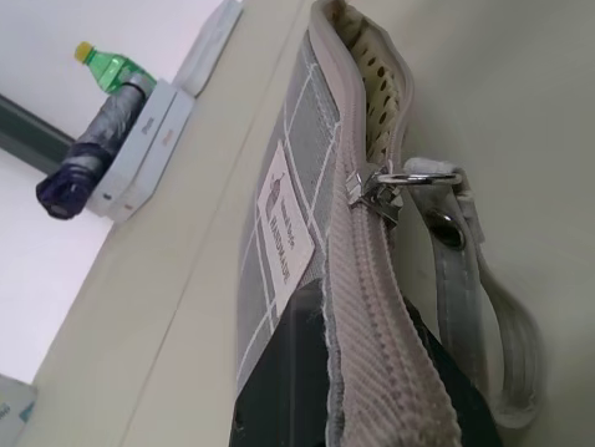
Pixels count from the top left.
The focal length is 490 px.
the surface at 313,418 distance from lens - 0.059 m
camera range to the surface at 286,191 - 0.139 m
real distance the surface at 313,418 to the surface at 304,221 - 0.068 m
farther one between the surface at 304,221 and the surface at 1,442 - the surface at 1,442
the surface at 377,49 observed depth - 0.138 m
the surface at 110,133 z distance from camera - 0.571 m
